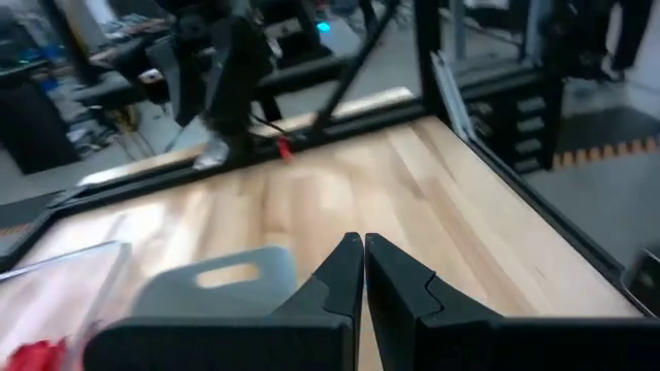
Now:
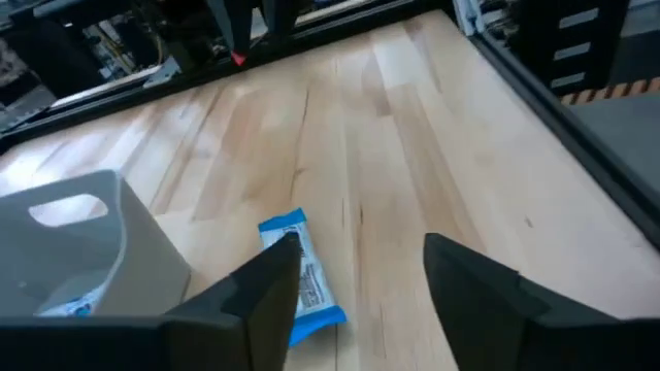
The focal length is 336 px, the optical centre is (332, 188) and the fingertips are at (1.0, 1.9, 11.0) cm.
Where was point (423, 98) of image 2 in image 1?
[446, 188]
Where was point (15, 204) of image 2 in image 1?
[189, 272]
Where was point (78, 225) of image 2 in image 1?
[231, 287]
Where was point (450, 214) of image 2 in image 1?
[494, 275]
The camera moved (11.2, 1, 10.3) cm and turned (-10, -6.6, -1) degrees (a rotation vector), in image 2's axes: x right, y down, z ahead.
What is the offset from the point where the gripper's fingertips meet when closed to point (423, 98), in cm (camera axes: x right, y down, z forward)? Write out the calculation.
In image 1: (446, 188)
Lens distortion: small
Without the rotation = (446, 188) rotated by (10, 6.6, 1) degrees = (494, 130)
Shift in x = 494 - 423 = 71 px
Pixels from centre = 494 - 332 = 162 px
Depth = (focal length * move right - pixels from centre * move ahead) / shift = (336 * 11.2 - 162 * 10.3) / 71 = (3763.2 - 1668.6) / 71 = 2094.6 / 71 = 29.5 cm
Right of the camera = (x - centre x) * depth / focal length = (423 - 332) * 29.5 / 336 = 8.0 cm
Down from the camera = (y - centre y) * depth / focal length = (98 - 188) * 29.5 / 336 = -7.9 cm
Offset = (right, down, depth) - fingertips = (8.0, -7.9, 29.5) - (1.0, 1.9, 11.0) = (7.0, -9.8, 18.5) cm
Is that point where the fingertips would close? no
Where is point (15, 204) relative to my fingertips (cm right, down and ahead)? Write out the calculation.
In image 1: (189, 272)
Lens distortion: small
Without the rotation = (189, 272) rotated by (10, 6.6, 1) degrees = (235, 208)
Shift in x = 235 - 15 = 220 px
Pixels from centre = 235 - 332 = -97 px
Depth = (focal length * move right - pixels from centre * move ahead) / shift = (336 * 11.2 - (-97) * 10.3) / 220 = (3763.2 - (-999.1)) / 220 = 4762.3 / 220 = 21.6 cm
Right of the camera: about -20.7 cm
Down from the camera: about 1.1 cm
Offset = (right, down, depth) - fingertips = (-20.7, 1.1, 21.6) - (1.0, 1.9, 11.0) = (-21.7, -0.8, 10.6) cm
Is that point where the fingertips would close? no
